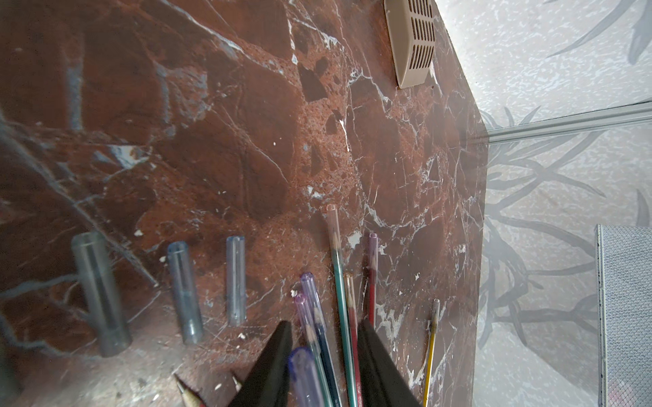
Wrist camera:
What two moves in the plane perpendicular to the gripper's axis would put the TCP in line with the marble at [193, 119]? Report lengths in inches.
The gripper should go 2.7 in left and 2.8 in up.
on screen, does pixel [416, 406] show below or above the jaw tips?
Pixel [416, 406] appears below the jaw tips in the photo.
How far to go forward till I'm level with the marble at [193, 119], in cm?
6.3 cm forward.
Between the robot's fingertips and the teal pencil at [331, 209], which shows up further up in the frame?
The teal pencil at [331, 209] is further up in the frame.
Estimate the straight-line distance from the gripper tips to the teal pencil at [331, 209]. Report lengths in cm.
Something like 10.2 cm.
